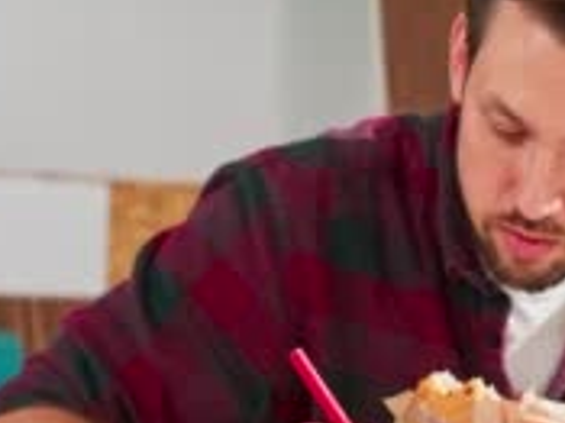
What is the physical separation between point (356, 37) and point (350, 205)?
8.50 ft

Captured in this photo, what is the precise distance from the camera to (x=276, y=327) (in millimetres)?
2434

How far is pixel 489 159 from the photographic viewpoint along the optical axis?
2234 mm

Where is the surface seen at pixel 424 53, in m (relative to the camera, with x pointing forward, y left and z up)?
(4.55, -0.26, 0.29)

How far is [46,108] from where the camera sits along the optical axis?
483 centimetres

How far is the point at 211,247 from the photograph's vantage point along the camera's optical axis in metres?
2.44

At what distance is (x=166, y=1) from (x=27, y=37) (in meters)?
0.29

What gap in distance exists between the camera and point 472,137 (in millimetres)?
2258

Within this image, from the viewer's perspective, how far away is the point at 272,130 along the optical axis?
16.3 feet

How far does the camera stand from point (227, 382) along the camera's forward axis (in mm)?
2425

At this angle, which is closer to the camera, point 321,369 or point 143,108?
point 321,369

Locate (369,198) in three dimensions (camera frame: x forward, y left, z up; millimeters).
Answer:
(2458, -87, 13)

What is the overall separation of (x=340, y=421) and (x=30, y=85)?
2.97 metres

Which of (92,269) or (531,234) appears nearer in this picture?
(531,234)

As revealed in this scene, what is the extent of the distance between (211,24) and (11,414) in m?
2.69

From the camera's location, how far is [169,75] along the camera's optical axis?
16.2 feet

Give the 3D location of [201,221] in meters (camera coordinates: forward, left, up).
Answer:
(2.46, 0.08, -0.01)

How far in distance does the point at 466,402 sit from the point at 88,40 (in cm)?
305

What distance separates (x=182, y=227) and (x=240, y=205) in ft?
0.21

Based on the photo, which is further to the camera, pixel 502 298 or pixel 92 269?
pixel 92 269

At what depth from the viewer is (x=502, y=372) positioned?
7.84 feet
